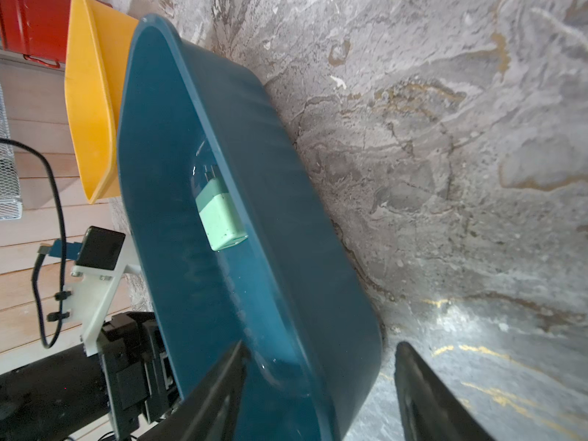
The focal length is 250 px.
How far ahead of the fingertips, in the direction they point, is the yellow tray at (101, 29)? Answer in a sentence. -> That'd be 208 mm.
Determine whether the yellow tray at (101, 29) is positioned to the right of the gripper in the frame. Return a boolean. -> false
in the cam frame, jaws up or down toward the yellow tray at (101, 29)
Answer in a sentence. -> Shift up.
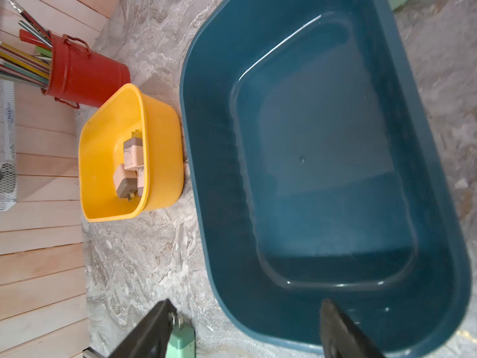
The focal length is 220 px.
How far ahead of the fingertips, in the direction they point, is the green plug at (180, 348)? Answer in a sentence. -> That'd be 104 mm.
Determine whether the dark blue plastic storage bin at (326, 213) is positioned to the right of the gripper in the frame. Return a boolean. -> true
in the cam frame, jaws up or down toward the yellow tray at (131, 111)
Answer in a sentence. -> Shift up.
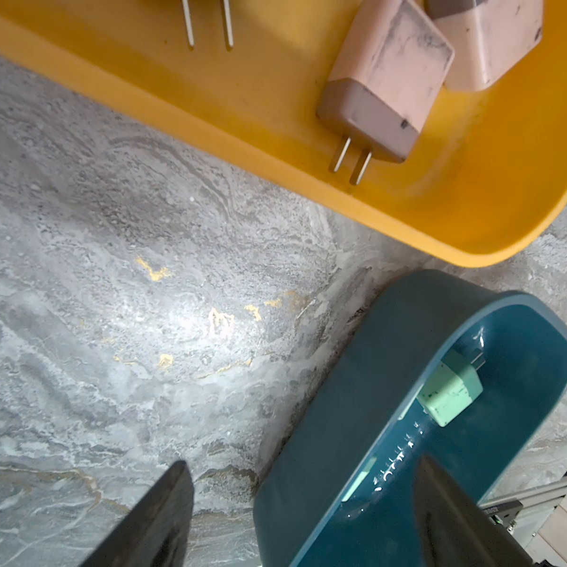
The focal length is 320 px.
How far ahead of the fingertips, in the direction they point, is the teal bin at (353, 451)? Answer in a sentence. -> That'd be 49 mm.
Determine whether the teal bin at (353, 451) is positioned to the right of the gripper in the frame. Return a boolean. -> true
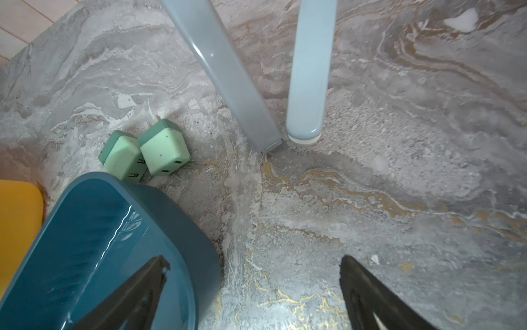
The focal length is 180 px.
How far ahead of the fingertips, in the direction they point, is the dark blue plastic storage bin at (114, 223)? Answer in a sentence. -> That'd be 98 mm.
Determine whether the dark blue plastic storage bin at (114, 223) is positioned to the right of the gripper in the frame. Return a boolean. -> false
